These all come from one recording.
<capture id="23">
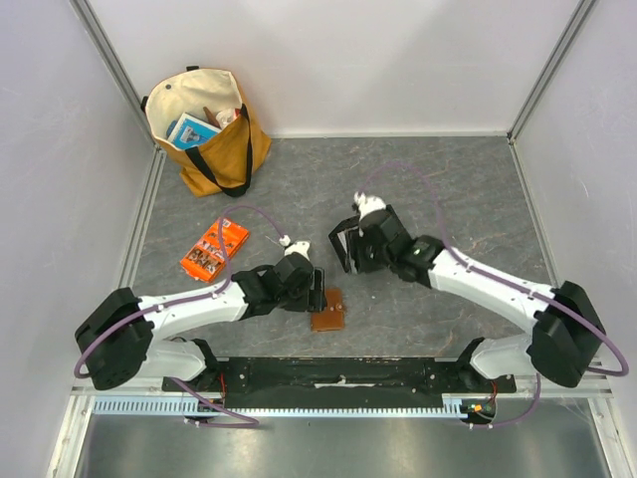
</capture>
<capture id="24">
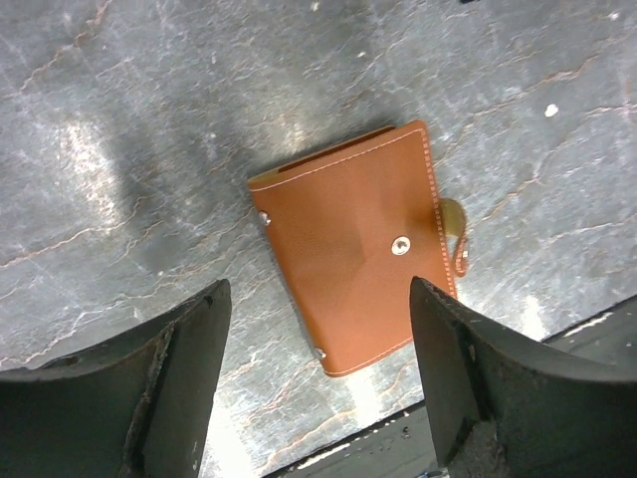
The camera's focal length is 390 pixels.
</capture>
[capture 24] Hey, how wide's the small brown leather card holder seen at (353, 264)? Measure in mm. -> 90 millimeters.
